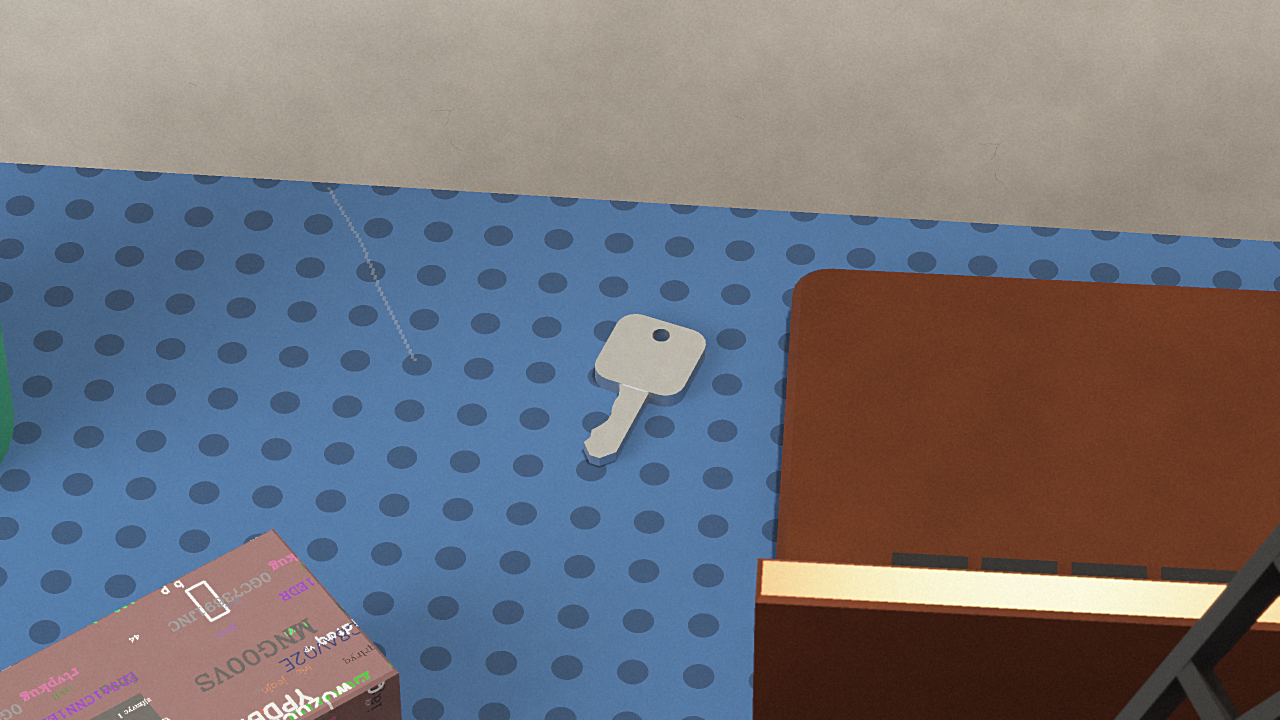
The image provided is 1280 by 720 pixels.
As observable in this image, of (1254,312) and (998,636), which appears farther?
(1254,312)

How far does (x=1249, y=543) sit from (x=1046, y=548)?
4.3 cm

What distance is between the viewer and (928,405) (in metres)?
0.982

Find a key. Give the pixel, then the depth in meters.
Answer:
(641,376), 1.000 meters

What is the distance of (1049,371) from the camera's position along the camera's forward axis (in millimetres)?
989

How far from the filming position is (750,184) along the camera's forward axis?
1.237 meters

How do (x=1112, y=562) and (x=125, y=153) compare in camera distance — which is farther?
(x=125, y=153)

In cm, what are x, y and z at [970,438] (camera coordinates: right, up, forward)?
(7.2, -1.7, 97.6)

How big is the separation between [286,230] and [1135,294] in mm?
196

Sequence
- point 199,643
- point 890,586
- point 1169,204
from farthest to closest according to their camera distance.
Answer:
point 1169,204 → point 199,643 → point 890,586

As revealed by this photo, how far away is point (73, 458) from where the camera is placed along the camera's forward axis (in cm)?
98.8

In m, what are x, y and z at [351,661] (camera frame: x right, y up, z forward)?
(-0.058, -0.061, 0.900)

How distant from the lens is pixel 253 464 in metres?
0.987

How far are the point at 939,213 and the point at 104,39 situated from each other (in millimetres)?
234

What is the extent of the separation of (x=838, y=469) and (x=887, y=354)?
3.6cm

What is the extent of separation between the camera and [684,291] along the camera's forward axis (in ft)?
3.355

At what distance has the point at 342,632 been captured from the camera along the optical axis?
2.971 feet

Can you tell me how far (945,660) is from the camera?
718 millimetres
